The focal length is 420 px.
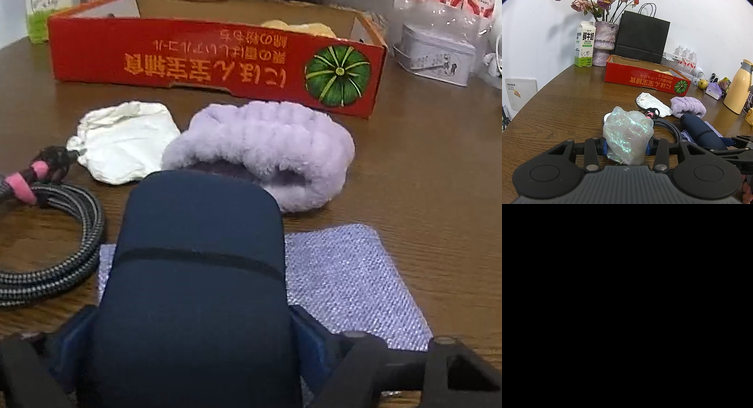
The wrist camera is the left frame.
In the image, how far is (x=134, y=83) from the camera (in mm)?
380

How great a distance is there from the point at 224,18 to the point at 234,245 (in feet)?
1.622

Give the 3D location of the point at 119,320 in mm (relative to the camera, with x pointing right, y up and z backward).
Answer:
(-34, -31, -103)

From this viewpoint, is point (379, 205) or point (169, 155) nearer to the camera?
point (169, 155)

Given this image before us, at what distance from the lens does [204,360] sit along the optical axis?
0.099 m

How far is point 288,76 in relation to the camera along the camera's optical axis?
1.170ft

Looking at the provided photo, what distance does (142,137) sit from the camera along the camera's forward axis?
273 mm

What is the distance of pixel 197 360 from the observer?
0.098 m

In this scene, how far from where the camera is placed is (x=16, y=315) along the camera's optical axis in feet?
0.504

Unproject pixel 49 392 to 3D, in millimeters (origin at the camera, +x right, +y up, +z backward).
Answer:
(-35, -34, -62)

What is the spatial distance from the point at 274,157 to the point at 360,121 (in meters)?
0.188

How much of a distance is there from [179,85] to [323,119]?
0.198 m

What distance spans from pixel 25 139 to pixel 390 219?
26.8cm

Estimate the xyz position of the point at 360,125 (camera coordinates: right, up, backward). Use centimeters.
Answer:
(9.8, 7.0, -35.8)

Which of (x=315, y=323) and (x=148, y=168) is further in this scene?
(x=148, y=168)

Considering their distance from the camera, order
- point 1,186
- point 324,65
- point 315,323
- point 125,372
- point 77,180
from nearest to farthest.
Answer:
point 125,372, point 315,323, point 1,186, point 77,180, point 324,65

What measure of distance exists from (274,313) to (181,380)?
3.2 cm

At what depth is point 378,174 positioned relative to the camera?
286 millimetres

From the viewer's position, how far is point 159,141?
27.0 centimetres

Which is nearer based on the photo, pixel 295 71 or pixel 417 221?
pixel 417 221

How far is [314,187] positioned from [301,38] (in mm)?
182

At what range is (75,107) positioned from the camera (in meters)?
0.337

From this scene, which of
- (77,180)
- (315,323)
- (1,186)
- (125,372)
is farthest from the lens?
(77,180)
